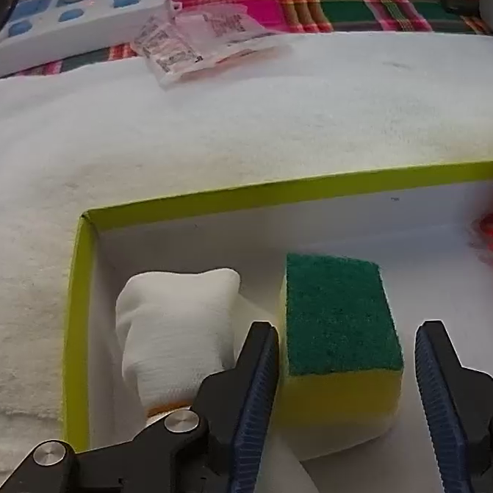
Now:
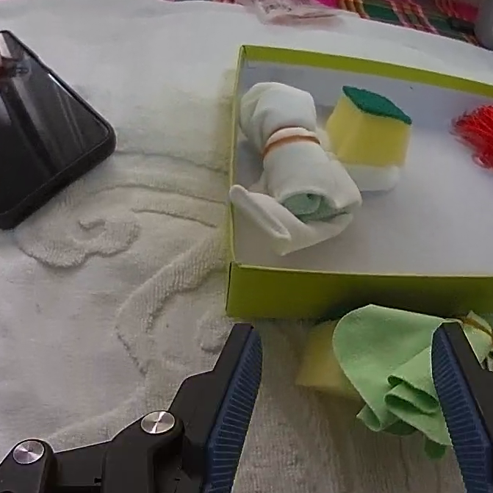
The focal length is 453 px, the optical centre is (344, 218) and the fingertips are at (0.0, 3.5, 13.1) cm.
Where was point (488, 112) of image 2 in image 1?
out of view
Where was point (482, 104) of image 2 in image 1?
out of view
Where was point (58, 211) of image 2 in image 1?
out of view
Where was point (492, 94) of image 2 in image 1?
out of view
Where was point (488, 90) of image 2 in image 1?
out of view
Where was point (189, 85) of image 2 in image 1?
[42, 268]
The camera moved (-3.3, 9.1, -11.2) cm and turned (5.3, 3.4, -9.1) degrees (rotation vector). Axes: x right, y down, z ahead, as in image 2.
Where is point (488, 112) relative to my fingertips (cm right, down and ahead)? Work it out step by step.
Match in image 1: out of view, so can't triangulate
Depth by eye ~ 27.1 cm
Right of the camera ~ 9.1 cm
Down from the camera ~ -6.7 cm
Offset = (right, down, depth) - fingertips = (9.1, -6.7, 27.1) - (0.0, 3.5, 13.1) = (9.1, -10.2, 14.0) cm
Between the fingers? no
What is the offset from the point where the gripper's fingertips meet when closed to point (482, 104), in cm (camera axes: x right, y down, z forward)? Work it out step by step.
Match in image 1: out of view, so can't triangulate
Depth by eye ~ 28.5 cm
Right of the camera ~ 9.2 cm
Down from the camera ~ -7.5 cm
Offset = (right, down, depth) - fingertips = (9.2, -7.5, 28.5) - (0.0, 3.5, 13.1) = (9.2, -11.0, 15.4) cm
Between the fingers? no
